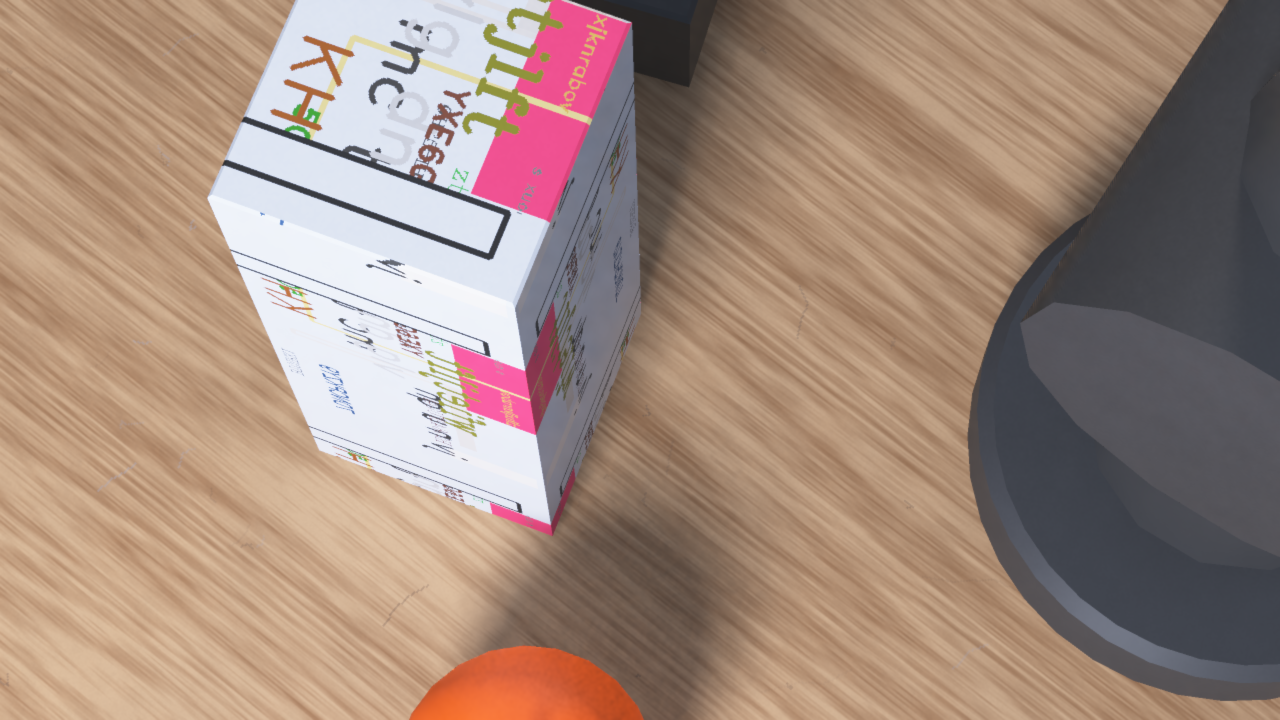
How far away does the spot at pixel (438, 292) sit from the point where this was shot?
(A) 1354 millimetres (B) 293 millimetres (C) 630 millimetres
C
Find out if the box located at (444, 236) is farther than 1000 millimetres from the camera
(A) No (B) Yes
A
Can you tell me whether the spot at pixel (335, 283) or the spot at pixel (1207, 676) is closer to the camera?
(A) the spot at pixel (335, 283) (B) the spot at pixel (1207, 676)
A
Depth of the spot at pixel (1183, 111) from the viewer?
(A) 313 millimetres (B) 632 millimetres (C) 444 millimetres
B
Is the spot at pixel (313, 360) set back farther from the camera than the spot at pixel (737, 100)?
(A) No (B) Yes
A
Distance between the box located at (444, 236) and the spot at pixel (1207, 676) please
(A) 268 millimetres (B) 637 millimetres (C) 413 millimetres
A
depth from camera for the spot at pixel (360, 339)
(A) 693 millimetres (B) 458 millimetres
A
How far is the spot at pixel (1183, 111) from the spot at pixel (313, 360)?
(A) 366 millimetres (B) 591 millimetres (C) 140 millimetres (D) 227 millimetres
D
